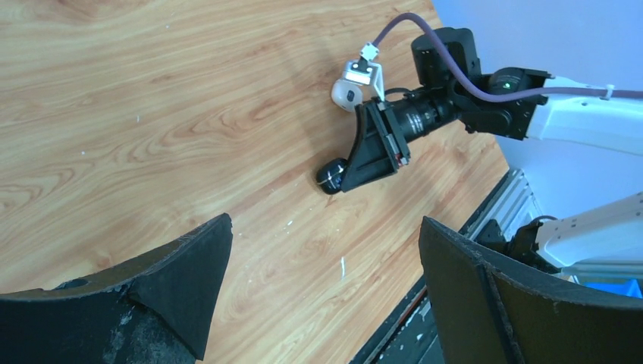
Q1. Tell me the distance from the viewpoint to the spot at pixel column 457, row 57.
A1. The camera is 38.4cm from the spot at pixel column 457, row 57.

Q2. How much greater is the camera distance to the spot at pixel column 386, row 51 than to the spot at pixel column 114, row 219?
A2. The spot at pixel column 386, row 51 is farther by 28.5cm.

Q3. When you look at this photo, can you tell me which of the two, the spot at pixel column 277, row 192 or the spot at pixel column 367, row 192, is positioned farther away from the camera that took it?
A3. The spot at pixel column 367, row 192 is the more distant one.

